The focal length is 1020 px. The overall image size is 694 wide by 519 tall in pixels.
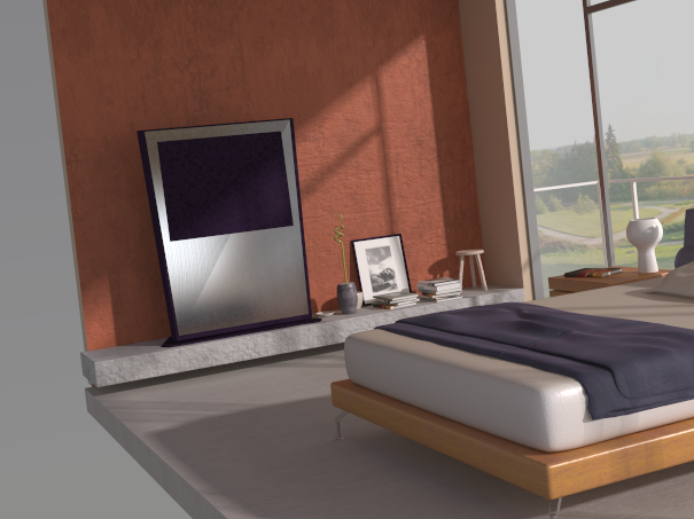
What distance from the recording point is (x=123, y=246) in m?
7.71

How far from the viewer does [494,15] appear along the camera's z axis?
27.3 ft

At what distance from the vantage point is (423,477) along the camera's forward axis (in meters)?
4.65

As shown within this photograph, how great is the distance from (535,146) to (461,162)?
653 inches

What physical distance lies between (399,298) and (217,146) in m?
1.88

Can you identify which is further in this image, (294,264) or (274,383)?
(294,264)

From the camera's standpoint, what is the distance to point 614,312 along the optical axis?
5.09 metres

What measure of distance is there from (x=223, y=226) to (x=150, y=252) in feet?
2.15

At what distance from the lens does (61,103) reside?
7475 millimetres

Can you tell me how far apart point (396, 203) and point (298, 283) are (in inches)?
52.1

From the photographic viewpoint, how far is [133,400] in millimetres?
7005

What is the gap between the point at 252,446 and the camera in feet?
18.0

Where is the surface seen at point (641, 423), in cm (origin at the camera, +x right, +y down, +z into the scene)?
(111, 62, 387)

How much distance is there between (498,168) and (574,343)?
4479 mm

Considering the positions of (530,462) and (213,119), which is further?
(213,119)

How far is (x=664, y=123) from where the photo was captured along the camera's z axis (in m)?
24.1

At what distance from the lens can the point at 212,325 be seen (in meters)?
7.51

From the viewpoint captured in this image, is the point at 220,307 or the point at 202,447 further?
the point at 220,307

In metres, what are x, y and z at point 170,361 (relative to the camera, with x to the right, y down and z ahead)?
(-1.26, 0.73, 7.30)

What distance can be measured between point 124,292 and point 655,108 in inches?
752

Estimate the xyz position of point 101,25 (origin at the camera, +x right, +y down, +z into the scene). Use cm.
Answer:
(-184, -176, 757)

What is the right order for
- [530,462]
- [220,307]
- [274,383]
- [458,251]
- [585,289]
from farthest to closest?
[458,251] → [220,307] → [274,383] → [585,289] → [530,462]

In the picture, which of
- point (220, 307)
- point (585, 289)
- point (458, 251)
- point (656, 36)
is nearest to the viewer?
point (585, 289)
